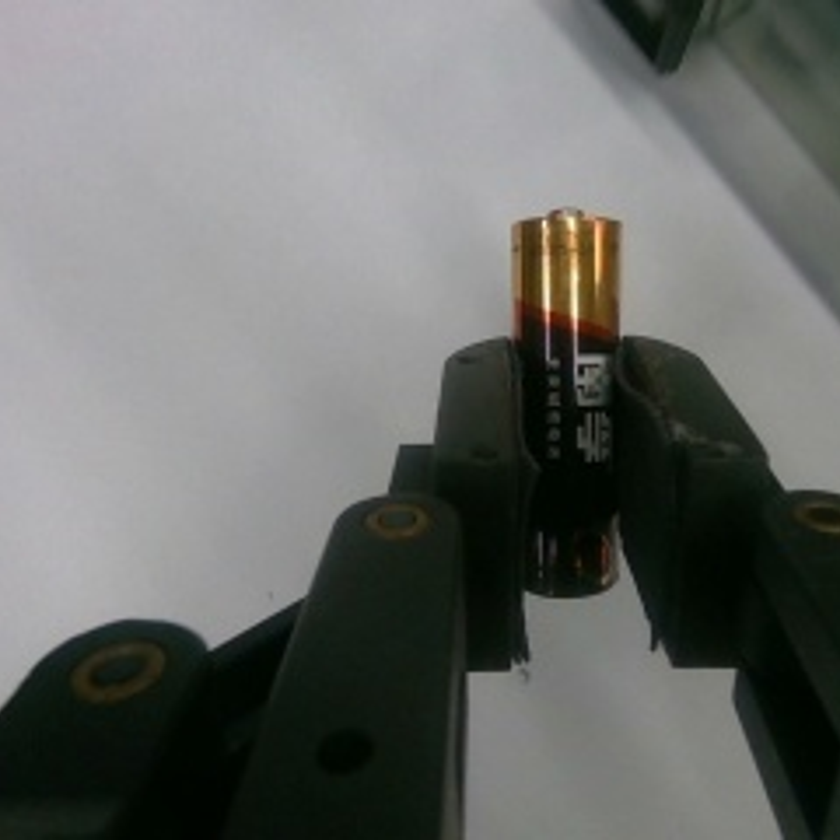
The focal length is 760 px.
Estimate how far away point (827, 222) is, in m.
0.133
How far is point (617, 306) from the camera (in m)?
0.090
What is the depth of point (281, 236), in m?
0.148
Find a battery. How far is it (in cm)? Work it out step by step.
Location: (565, 243)
Endpoints: (565, 211), (565, 596)
Apparent size = 596 - 211 = 385 px
Physical size ~ 4.6 cm
Distance = focal length * physical size / apparent size = 760 * 4.6 / 385 = 9.1 cm
